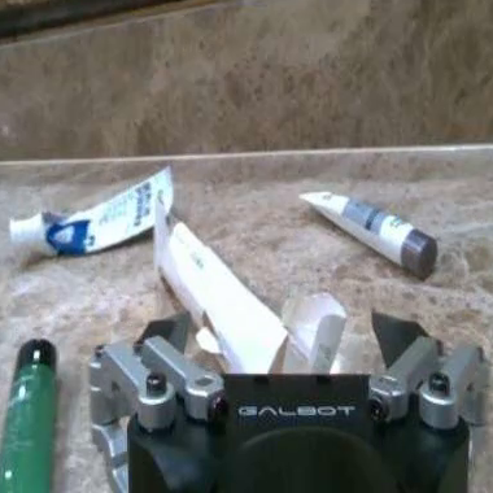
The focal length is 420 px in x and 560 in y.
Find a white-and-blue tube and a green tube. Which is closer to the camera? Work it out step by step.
White-and-blue tube: at (94, 221), depth ≈ 39.9 cm
Green tube: at (31, 415), depth ≈ 23.2 cm
Compare the depths: 23.2 < 39.9
Answer: green tube
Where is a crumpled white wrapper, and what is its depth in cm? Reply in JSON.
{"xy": [230, 305], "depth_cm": 24.5}
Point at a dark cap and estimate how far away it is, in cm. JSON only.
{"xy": [419, 253], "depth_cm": 27.1}
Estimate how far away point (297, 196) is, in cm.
38.4
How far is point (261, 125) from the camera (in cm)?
45.0
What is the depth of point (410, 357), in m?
0.15
